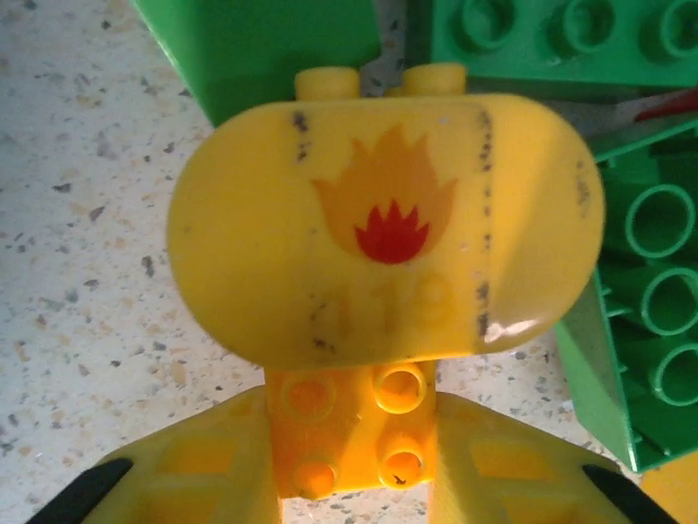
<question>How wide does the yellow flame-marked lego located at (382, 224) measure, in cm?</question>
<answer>That'd be about 4 cm.</answer>
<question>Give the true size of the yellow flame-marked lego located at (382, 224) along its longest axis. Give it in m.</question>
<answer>I'd guess 0.06 m.</answer>
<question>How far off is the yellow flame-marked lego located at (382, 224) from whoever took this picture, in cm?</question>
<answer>About 6 cm.</answer>
